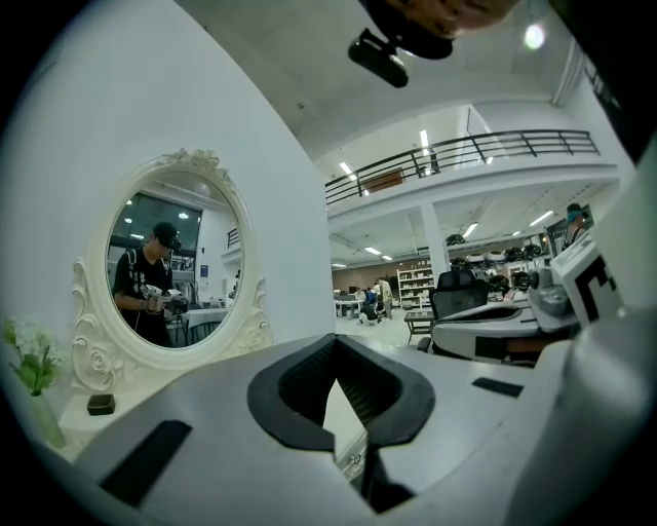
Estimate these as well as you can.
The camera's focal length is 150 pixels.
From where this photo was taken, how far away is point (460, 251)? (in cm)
around 218 cm
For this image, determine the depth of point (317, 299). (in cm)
around 91 cm
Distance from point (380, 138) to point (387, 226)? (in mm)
around 2810 mm
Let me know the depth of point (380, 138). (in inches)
around 147 in
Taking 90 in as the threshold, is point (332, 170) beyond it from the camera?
yes
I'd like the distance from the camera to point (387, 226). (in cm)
around 352 cm
